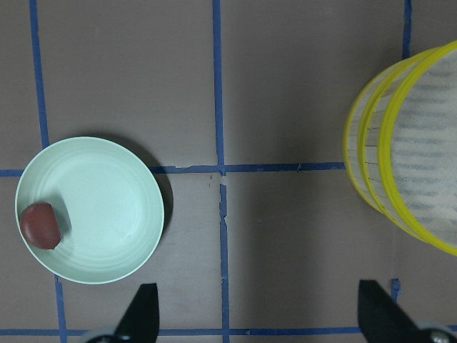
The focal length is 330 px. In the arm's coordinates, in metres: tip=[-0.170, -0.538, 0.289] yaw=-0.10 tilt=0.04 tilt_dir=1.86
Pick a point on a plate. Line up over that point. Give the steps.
Plate: pixel (108, 214)
Where the gripper would land: (244, 197)
Error right in the picture: about -0.191 m
Error up in the picture: about -0.018 m
Picture right, in the arm's axes = (cos(yaw), sin(yaw)) = (cos(-0.10), sin(-0.10)) = (0.995, -0.100)
Picture up, in the arm's axes = (-sin(yaw), cos(yaw)) = (0.100, 0.995)
Move = error right * picture right + error up * picture up = -0.191 * (0.995, -0.100) + (-0.018) * (0.100, 0.995) = (-0.192, 0.001) m
Target = tip + move = (-0.170, -0.538) + (-0.192, 0.001) = (-0.362, -0.537) m
Length of the move = sqrt((-0.192)^2 + 0.001^2) = 0.192 m
Lined up to begin with (within 0.02 m)? 0.192 >= 0.02, so no
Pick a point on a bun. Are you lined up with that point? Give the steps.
Bun: pixel (41, 225)
Where the gripper would land: (244, 197)
Error right in the picture: about -0.265 m
Error up in the picture: about -0.025 m
Picture right, in the arm's axes = (cos(yaw), sin(yaw)) = (cos(-0.10), sin(-0.10)) = (0.995, -0.100)
Picture up, in the arm's axes = (-sin(yaw), cos(yaw)) = (0.100, 0.995)
Move = error right * picture right + error up * picture up = -0.265 * (0.995, -0.100) + (-0.025) * (0.100, 0.995) = (-0.266, 0.002) m
Target = tip + move = (-0.170, -0.538) + (-0.266, 0.002) = (-0.436, -0.536) m
Length of the move = sqrt((-0.266)^2 + 0.002^2) = 0.266 m
Lined up (within 0.02 m)? 0.266 >= 0.02, so no
